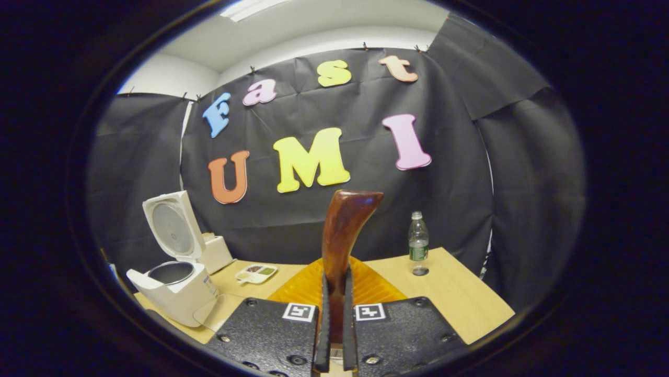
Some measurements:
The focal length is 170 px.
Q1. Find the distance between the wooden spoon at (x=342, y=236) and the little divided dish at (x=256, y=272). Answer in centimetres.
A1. around 66 cm

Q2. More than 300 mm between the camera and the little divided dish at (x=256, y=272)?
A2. yes

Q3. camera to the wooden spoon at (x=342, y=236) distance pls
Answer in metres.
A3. around 0.10 m

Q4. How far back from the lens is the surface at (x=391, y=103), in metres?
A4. around 0.70 m

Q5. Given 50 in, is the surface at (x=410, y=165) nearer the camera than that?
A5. yes

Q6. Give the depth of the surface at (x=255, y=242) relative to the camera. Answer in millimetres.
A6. around 758 mm

